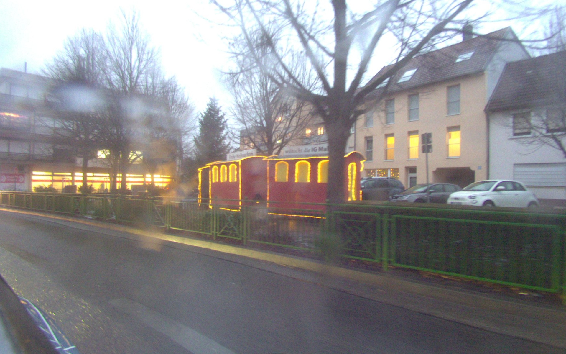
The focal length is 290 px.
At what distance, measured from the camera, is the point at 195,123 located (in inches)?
768

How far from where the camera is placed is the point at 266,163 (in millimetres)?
11775

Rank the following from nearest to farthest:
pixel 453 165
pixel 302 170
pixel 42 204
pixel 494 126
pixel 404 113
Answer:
pixel 302 170, pixel 42 204, pixel 494 126, pixel 453 165, pixel 404 113

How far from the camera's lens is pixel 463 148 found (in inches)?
805

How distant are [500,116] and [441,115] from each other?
3.56 metres

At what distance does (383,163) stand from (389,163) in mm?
541

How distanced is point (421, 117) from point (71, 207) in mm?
22974

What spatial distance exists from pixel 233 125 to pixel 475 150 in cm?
1634

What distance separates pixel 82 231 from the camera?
9.04 metres

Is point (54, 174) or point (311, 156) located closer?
point (311, 156)

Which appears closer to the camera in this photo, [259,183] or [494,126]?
[259,183]

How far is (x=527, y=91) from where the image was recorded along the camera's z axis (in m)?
10.8

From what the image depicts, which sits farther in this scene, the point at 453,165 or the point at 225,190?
the point at 453,165

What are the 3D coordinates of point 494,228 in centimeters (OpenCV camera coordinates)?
(265, 62, 361)

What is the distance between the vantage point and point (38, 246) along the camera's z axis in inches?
278

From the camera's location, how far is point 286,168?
10.0m

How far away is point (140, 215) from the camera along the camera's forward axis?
30.8 ft

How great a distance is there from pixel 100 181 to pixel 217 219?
3706 cm

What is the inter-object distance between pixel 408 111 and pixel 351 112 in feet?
65.8

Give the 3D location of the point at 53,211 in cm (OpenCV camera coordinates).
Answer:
(-1022, 158, 1334)

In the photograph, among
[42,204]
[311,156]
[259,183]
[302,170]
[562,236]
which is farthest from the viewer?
[42,204]

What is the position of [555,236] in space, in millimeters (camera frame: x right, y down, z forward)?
(3102, 663, 3298)

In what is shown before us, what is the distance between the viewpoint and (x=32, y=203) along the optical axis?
15.0m
